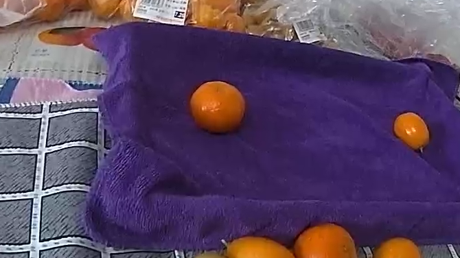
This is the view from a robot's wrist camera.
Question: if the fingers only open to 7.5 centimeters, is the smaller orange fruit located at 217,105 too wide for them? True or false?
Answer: false

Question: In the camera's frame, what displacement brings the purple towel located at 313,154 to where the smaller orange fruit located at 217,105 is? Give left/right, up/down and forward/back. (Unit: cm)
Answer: left 7.3, up 3.3, back 2.7

